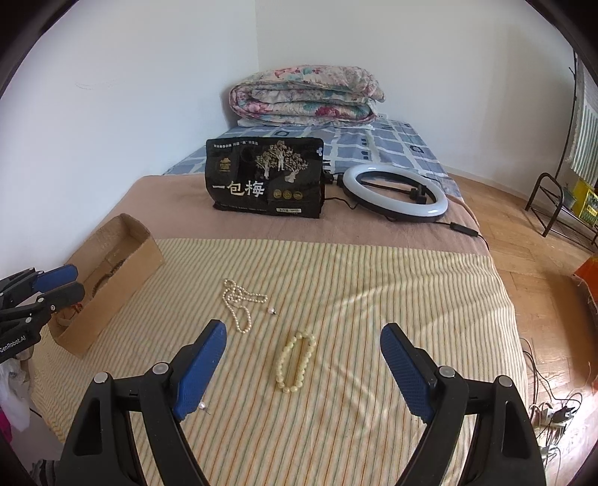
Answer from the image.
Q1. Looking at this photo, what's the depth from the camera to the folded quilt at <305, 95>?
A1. Roughly 88.5 centimetres.

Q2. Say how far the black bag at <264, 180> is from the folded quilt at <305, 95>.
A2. Roughly 79.2 centimetres.

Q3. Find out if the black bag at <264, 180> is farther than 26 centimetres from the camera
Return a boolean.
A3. True

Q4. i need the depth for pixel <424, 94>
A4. Roughly 104.1 centimetres.

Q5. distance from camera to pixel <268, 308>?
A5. Roughly 29.7 centimetres.

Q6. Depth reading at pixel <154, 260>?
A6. Roughly 33.7 centimetres.

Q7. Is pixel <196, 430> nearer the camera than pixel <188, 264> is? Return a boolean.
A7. True

